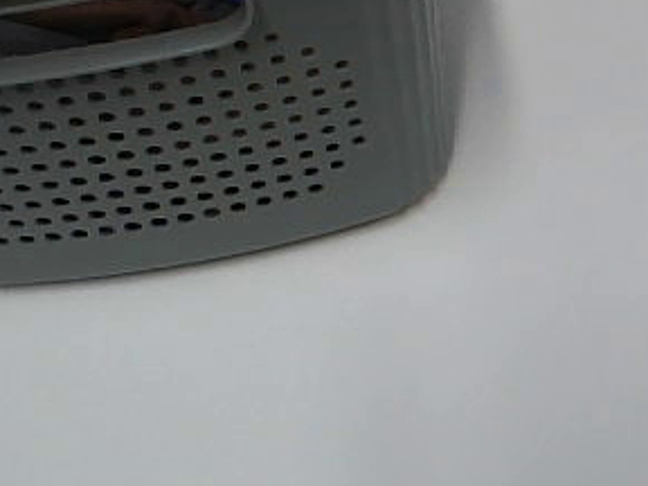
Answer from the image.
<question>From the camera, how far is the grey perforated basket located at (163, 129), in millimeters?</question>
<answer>The camera is 395 mm from the grey perforated basket located at (163, 129).</answer>
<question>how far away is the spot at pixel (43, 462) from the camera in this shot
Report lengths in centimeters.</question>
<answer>Looks like 42.7 cm.</answer>
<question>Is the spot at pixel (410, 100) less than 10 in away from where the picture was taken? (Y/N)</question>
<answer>N</answer>
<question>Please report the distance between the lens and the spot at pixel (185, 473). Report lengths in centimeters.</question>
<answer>41.4 cm, roughly.</answer>
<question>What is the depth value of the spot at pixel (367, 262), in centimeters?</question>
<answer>Depth: 45.6 cm.</answer>
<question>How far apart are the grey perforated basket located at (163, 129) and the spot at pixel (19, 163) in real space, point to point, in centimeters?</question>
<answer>That's roughly 5.3 cm.</answer>
